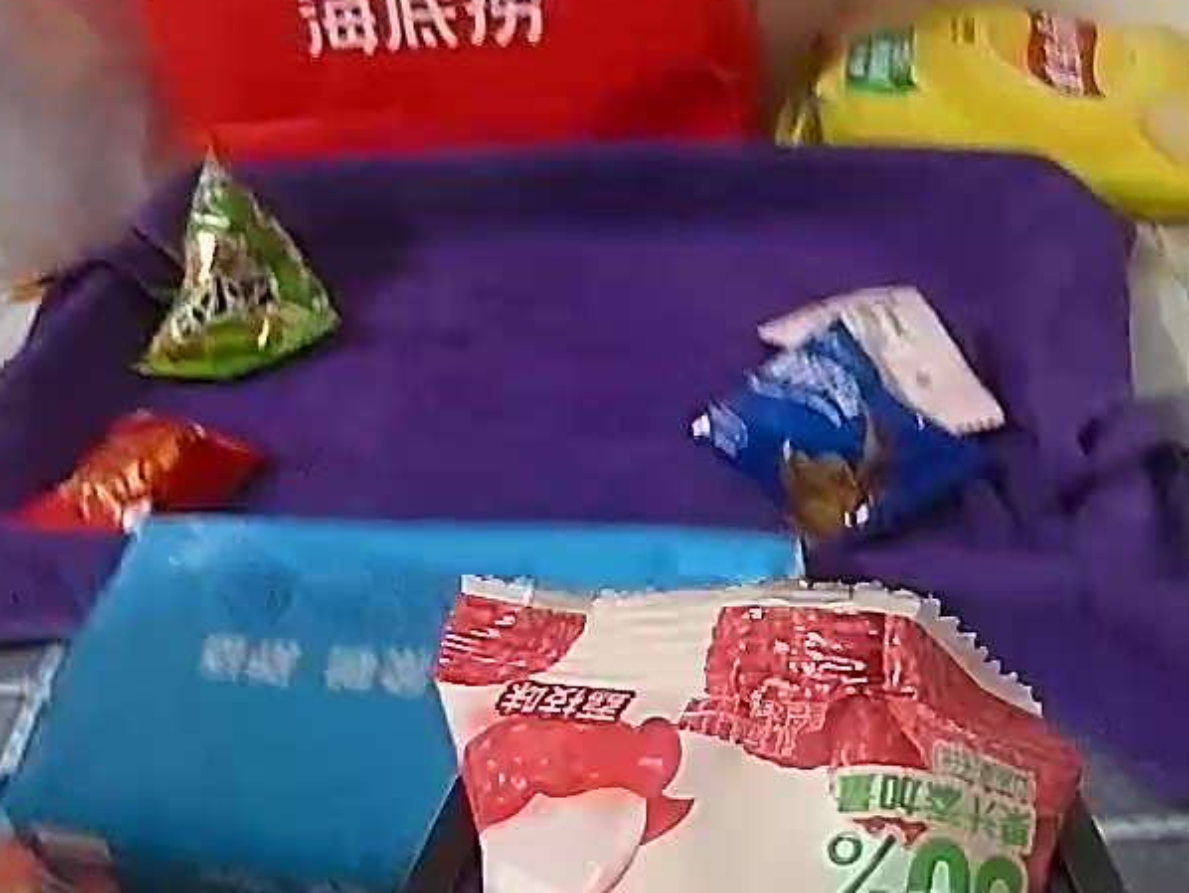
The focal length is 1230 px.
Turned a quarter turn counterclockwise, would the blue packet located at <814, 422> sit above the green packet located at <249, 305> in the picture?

Yes.

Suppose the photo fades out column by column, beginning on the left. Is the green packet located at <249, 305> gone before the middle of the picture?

Yes.

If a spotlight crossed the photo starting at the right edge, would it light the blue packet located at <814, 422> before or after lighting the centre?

Before.

